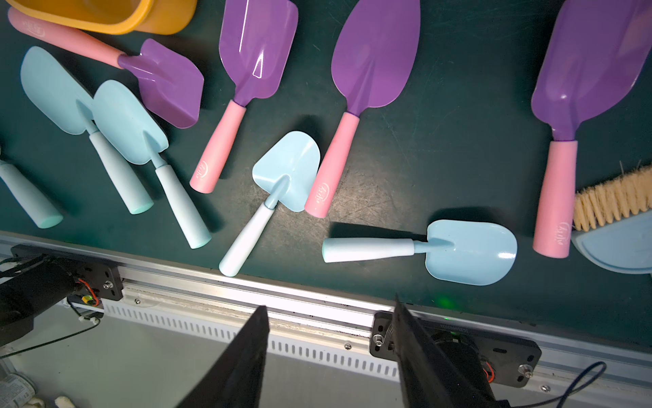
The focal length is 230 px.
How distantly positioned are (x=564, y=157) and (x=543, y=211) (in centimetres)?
4.7

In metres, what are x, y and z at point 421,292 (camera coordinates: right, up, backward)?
(0.121, -0.116, -0.288)

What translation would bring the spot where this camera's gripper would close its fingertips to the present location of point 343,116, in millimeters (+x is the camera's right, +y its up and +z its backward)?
(17, 121, -129)

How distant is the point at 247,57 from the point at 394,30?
0.459 feet

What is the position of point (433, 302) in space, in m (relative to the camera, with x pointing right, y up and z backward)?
(0.136, -0.129, -0.291)

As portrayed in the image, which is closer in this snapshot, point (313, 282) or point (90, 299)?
point (313, 282)

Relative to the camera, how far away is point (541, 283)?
258 millimetres

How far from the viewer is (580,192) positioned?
0.720 feet

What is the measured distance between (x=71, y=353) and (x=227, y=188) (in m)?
0.559

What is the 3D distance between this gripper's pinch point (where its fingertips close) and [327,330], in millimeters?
274

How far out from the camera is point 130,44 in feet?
0.811

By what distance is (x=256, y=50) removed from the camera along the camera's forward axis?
221 millimetres

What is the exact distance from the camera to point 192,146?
0.902ft

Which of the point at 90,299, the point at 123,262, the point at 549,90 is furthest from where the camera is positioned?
the point at 90,299

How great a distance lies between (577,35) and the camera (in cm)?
17.3

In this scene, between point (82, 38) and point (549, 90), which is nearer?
point (549, 90)

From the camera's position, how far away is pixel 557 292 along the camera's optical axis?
0.258 metres

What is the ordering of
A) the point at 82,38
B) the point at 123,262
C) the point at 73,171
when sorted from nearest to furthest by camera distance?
the point at 82,38, the point at 73,171, the point at 123,262

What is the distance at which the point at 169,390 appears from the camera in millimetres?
463

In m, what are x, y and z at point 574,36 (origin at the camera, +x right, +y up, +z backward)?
(0.189, 0.111, -0.174)

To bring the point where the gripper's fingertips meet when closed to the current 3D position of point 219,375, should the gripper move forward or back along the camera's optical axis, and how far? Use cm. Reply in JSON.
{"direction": "back", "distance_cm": 3.4}

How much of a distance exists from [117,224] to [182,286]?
127 mm

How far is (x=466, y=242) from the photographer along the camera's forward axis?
0.240m

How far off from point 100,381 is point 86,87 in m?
0.590

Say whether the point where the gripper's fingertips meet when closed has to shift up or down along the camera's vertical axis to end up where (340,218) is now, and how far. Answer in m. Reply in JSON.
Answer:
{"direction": "up", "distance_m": 0.023}

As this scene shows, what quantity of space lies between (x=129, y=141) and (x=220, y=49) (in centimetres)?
16.3

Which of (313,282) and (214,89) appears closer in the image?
(214,89)
